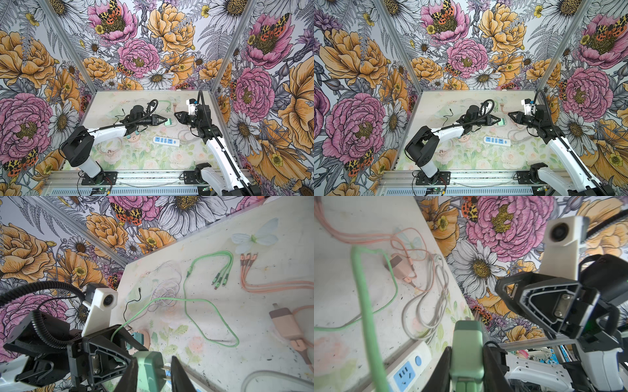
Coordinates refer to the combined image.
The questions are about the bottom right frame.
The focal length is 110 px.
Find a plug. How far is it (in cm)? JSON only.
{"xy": [467, 348], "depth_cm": 8.8}
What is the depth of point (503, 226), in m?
0.494
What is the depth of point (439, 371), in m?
0.067
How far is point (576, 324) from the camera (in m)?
0.138
